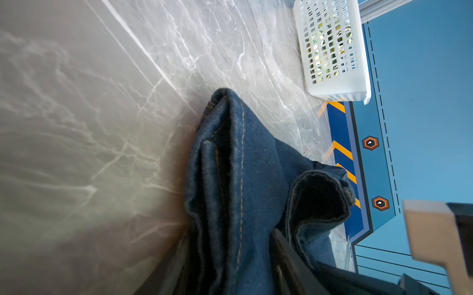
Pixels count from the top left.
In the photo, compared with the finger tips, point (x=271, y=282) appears lower.
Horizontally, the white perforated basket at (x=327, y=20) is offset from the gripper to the right.
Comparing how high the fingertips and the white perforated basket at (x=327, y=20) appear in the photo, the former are lower.
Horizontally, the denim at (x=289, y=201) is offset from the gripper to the right.
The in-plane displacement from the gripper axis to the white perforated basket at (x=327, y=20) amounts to 18.7 centimeters to the right and 14.5 centimeters up.
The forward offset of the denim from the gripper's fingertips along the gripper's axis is 4.8 centimeters.
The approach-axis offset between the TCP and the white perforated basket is 31.1 centimeters.
